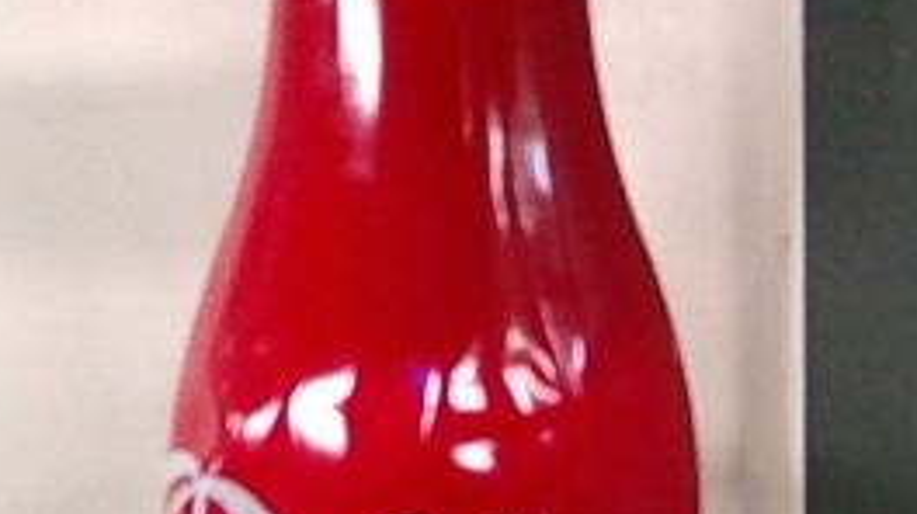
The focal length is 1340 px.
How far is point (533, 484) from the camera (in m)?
0.099
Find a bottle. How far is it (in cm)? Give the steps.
Location: (435, 505)
Edge pixels: (199, 310), (665, 310)
Span in pixels = 665 - 199 = 466 px
Real span: about 3.7 cm
Distance = focal length * real span / span in pixels = 1340 * 3.7 / 466 = 10.6 cm
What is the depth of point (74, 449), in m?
0.234
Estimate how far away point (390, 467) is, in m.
0.097
